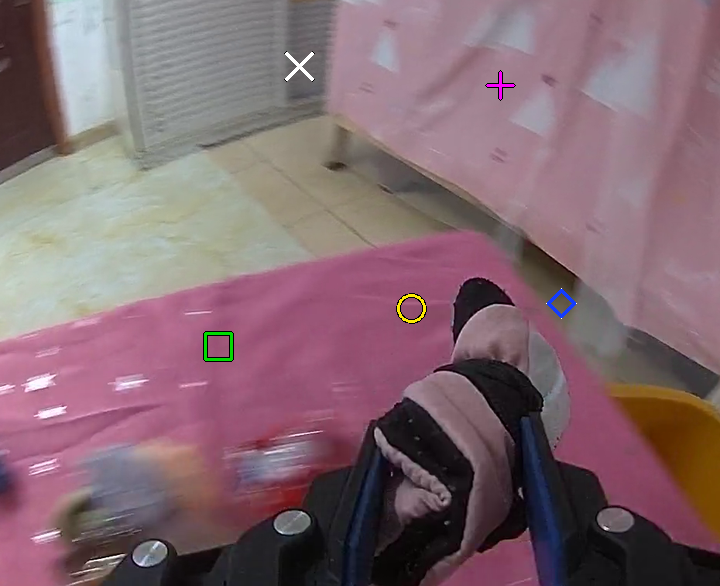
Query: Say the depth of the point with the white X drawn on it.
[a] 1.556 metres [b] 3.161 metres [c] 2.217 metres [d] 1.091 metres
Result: c
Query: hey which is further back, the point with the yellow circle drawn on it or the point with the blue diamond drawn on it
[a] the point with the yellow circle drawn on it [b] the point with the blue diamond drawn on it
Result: b
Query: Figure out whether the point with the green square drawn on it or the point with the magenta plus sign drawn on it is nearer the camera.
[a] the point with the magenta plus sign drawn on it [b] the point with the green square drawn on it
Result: b
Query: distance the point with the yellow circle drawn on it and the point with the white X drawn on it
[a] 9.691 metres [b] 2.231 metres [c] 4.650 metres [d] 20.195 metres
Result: b
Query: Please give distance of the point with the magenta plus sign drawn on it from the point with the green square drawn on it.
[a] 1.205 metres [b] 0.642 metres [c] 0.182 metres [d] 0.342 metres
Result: a
